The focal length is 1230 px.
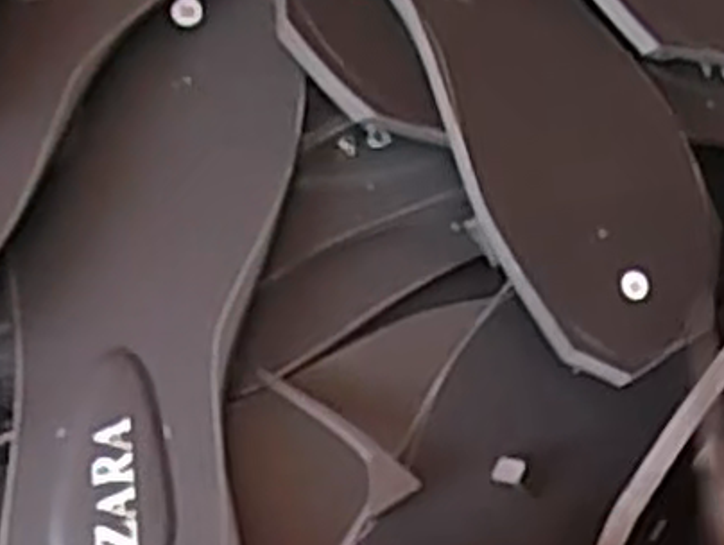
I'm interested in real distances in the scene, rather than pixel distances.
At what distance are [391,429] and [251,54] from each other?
0.149 m

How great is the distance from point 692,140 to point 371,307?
0.152 meters

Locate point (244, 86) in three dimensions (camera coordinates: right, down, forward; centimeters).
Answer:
(-4.2, -6.8, 47.4)

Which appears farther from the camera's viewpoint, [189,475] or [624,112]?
[624,112]

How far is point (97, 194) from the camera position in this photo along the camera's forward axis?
0.460 metres

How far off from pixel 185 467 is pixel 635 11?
25.0 cm

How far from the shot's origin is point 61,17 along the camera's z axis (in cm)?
45.7

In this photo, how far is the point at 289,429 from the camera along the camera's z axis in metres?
0.461

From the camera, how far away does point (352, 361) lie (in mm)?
474

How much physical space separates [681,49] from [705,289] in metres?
0.102

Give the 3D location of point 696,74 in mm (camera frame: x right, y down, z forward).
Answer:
(142, -84, 518)

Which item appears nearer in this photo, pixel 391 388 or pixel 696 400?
pixel 696 400

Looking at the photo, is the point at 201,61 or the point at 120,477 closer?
the point at 120,477

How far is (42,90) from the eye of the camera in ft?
1.470

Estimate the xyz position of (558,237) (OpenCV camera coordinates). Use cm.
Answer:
(7.3, -1.3, 45.7)

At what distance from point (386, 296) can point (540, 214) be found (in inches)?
2.76

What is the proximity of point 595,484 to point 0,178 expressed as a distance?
23.7 centimetres

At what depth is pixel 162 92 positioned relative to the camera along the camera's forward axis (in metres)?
0.473

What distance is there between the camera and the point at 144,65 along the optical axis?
18.70 inches

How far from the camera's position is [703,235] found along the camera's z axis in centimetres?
47.7

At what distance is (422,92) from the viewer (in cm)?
47.2
